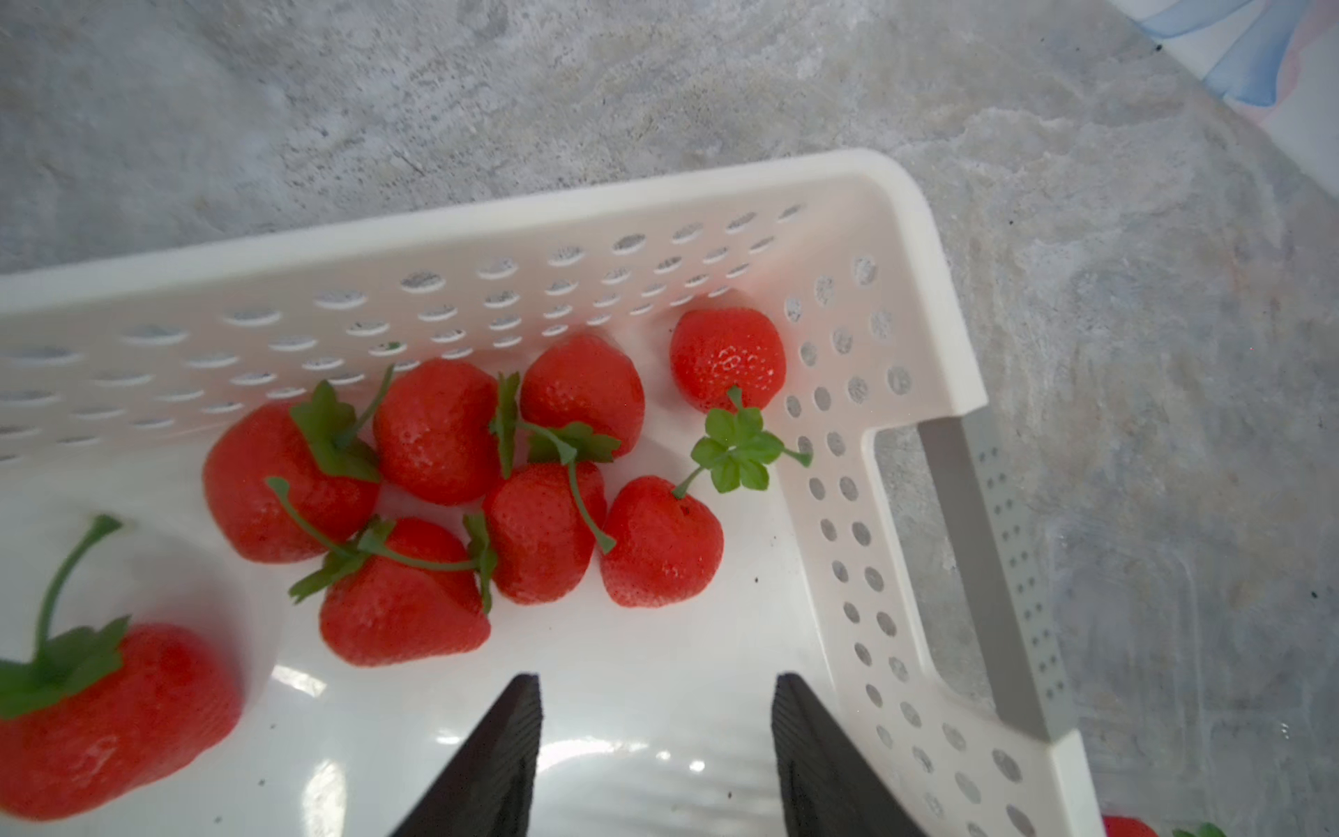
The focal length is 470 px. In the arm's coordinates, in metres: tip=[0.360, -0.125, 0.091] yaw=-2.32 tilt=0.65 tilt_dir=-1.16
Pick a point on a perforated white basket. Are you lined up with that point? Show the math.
Perforated white basket: at (155, 344)
Where the gripper would land if lowered straight down: (596, 604)
Offset right in the image ~ -0.095 m
Offset up in the image ~ 0.064 m
Image right, in the arm's axes = (cos(yaw), sin(yaw)) = (cos(-2.32), sin(-2.32)) = (-0.681, -0.732)
Image up, in the arm's axes = (-sin(yaw), cos(yaw)) = (0.732, -0.681)
Move = offset right * image right + offset up * image up = -0.095 * (-0.681, -0.732) + 0.064 * (0.732, -0.681) = (0.112, 0.026) m
New position = tip + move = (0.360, -0.125) + (0.112, 0.026) = (0.472, -0.099) m
Length of the move = sqrt(0.112**2 + 0.026**2) = 0.115 m
Lined up (within 0.02 m)? 0.115 >= 0.02, so no
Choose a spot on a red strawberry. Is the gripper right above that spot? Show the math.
Red strawberry: at (662, 562)
Where the gripper would land if lowered straight down: (596, 604)
Offset right in the image ~ 0.013 m
Offset up in the image ~ 0.019 m
Image right, in the arm's axes = (cos(yaw), sin(yaw)) = (cos(-2.32), sin(-2.32)) = (-0.681, -0.732)
Image up, in the arm's axes = (-sin(yaw), cos(yaw)) = (0.732, -0.681)
Move = offset right * image right + offset up * image up = 0.013 * (-0.681, -0.732) + 0.019 * (0.732, -0.681) = (0.005, -0.022) m
New position = tip + move = (0.360, -0.125) + (0.005, -0.022) = (0.365, -0.147) m
Length of the move = sqrt(0.005**2 + (-0.022)**2) = 0.023 m
Lined up (within 0.02 m)? 0.023 >= 0.02, so no
